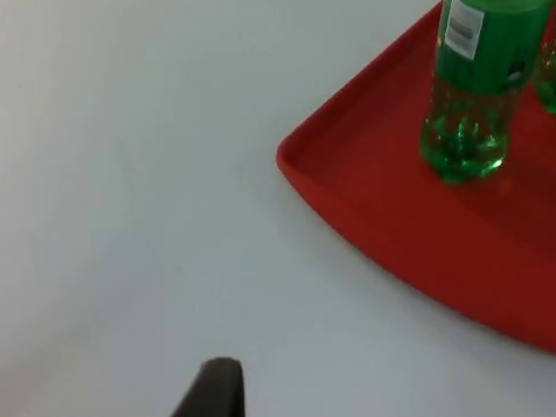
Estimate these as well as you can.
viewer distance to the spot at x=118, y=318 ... 47.2 cm
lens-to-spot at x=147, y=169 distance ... 54.9 cm
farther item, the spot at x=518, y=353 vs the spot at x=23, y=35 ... The spot at x=23, y=35
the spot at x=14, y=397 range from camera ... 44.3 cm
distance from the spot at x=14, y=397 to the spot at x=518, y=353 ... 31.1 cm
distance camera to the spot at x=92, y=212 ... 52.8 cm
